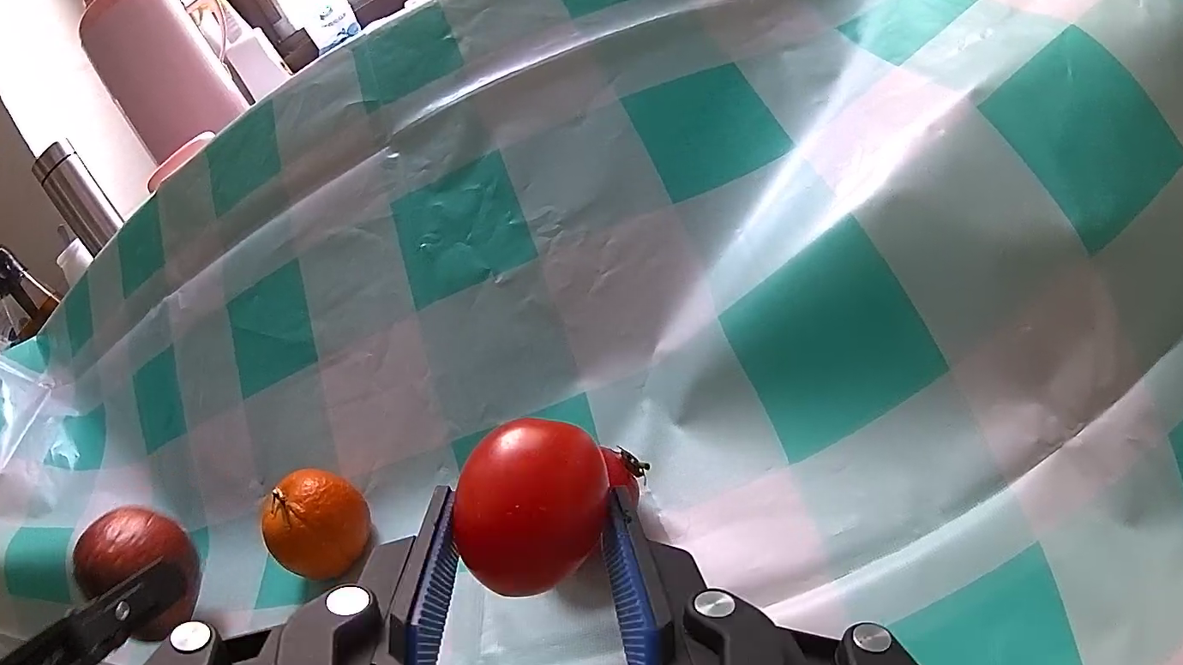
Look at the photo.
One person says the red tomato at <529, 510> is left of the large dark red fruit at <129, 537> in the camera view; another says right. Which word did the mistaken person use: left or right? left
Rotate the picture so its left edge becomes the top. Is the red tomato at <529, 510> now above or below the large dark red fruit at <129, 537>? below
